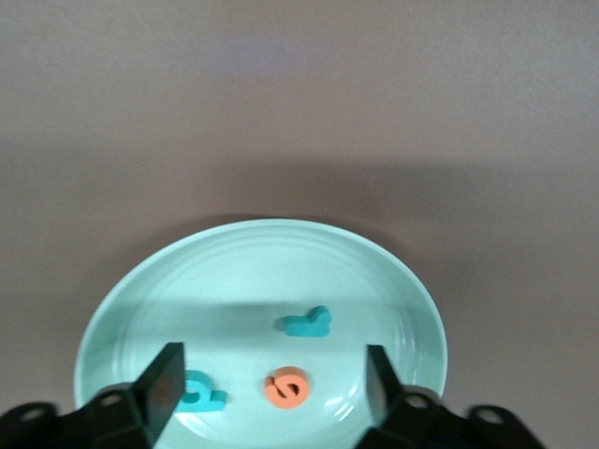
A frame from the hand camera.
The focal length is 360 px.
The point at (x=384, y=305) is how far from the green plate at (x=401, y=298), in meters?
0.011 m
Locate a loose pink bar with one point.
not in view
